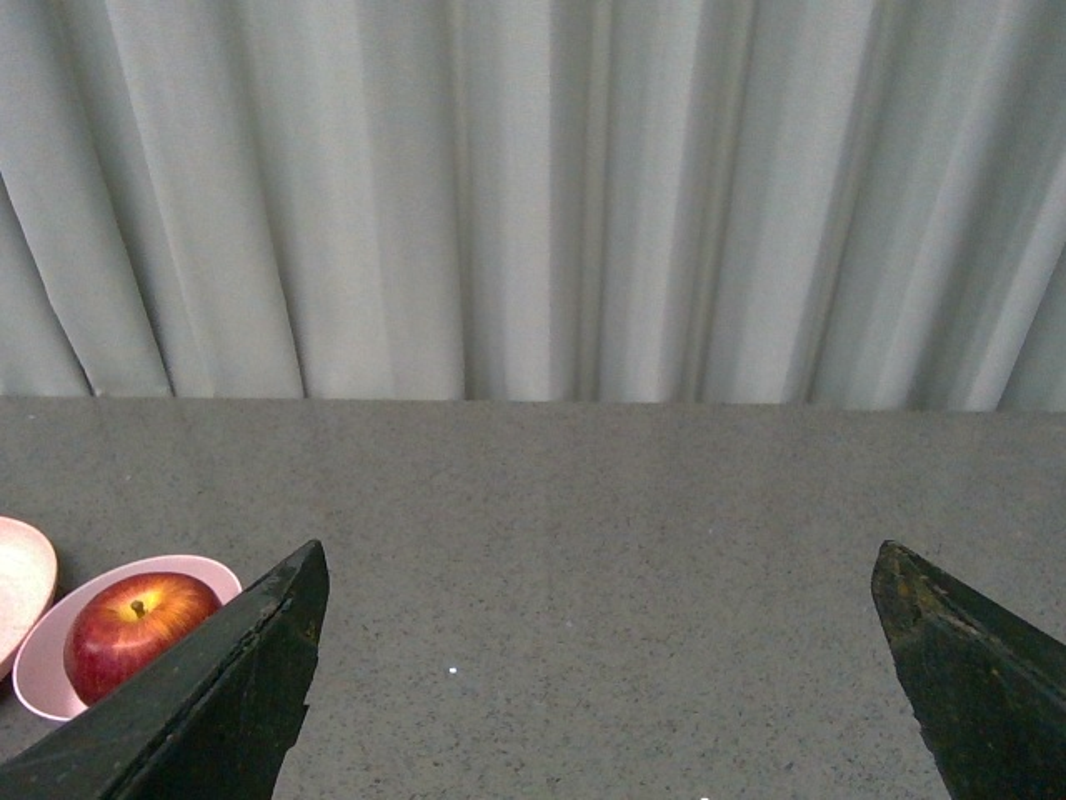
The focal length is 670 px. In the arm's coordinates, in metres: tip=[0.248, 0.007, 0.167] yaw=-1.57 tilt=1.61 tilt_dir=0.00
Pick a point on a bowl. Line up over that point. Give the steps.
Bowl: pixel (42, 684)
Spot straight below the gripper: below the picture
Error right in the picture ≈ -0.297 m
Error up in the picture ≈ 0.184 m
Picture right, in the arm's axes = (cos(yaw), sin(yaw)) = (cos(-1.57), sin(-1.57)) = (0.001, -1.000)
Picture up, in the arm's axes = (-sin(yaw), cos(yaw)) = (1.000, 0.001)
Move = error right · picture right + error up · picture up = -0.297 · (0.001, -1.000) + 0.184 · (1.000, 0.001) = (0.184, 0.297) m
Goal = tip + move = (0.248, 0.007) + (0.184, 0.297) = (0.432, 0.304) m
Distance to move = √(0.184² + 0.297²) = 0.349 m
Lined up before the move (within 0.02 m)? 0.349 ≥ 0.02, so no
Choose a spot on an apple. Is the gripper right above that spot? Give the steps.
Apple: pixel (145, 612)
Spot straight below the gripper: below the picture
Error right in the picture ≈ -0.219 m
Error up in the picture ≈ 0.181 m
Picture right, in the arm's axes = (cos(yaw), sin(yaw)) = (cos(-1.57), sin(-1.57)) = (0.001, -1.000)
Picture up, in the arm's axes = (-sin(yaw), cos(yaw)) = (1.000, 0.001)
Move = error right · picture right + error up · picture up = -0.219 · (0.001, -1.000) + 0.181 · (1.000, 0.001) = (0.181, 0.219) m
Goal = tip + move = (0.248, 0.007) + (0.181, 0.219) = (0.429, 0.226) m
Distance to move = √(0.181² + 0.219²) = 0.284 m
Lined up (within 0.02 m)? 0.284 ≥ 0.02, so no
